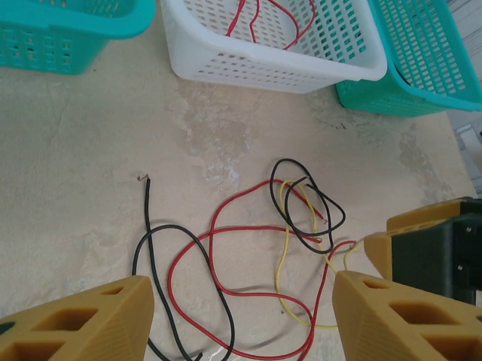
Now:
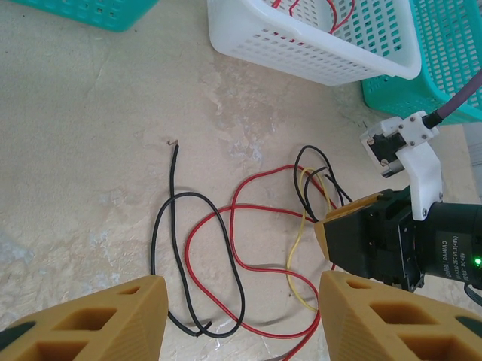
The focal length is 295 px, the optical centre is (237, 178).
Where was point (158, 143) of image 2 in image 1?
[129, 179]
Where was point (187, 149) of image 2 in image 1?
[159, 181]
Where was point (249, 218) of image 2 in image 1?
[232, 240]
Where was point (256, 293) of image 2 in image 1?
[247, 316]
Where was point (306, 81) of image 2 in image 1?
[277, 92]
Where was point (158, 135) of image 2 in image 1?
[128, 172]
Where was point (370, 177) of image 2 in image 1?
[354, 178]
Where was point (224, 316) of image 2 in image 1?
[215, 345]
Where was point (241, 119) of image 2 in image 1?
[213, 141]
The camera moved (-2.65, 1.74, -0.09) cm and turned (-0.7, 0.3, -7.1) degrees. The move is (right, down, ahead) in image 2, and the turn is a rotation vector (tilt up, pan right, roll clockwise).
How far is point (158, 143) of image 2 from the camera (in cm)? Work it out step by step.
Match in image 1: (129, 179)
Lens distortion: small
With the camera's turn undone = (129, 179) rotated by (0.7, -0.3, 7.1) degrees = (128, 162)
Disparity in x = 128 - 158 = -30 px
Pixels from centre = 128 - 237 = -109 px
Depth = (focal length * move right - pixels from centre * move ahead) / disparity = (295 * (-2.65) - (-109) * (-0.09)) / (-30) = (-781.75 - 9.81) / (-30) = -791.56 / (-30) = 26.4 cm
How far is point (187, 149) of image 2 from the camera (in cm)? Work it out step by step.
Match in image 1: (159, 181)
Lens distortion: small
With the camera's turn undone = (159, 181) rotated by (0.7, -0.3, 7.1) degrees = (158, 168)
Disparity in x = 158 - 187 = -29 px
Pixels from centre = 158 - 237 = -79 px
Depth = (focal length * move right - pixels from centre * move ahead) / disparity = (295 * (-2.65) - (-79) * (-0.09)) / (-29) = (-781.75 - 7.11) / (-29) = -788.86 / (-29) = 27.2 cm
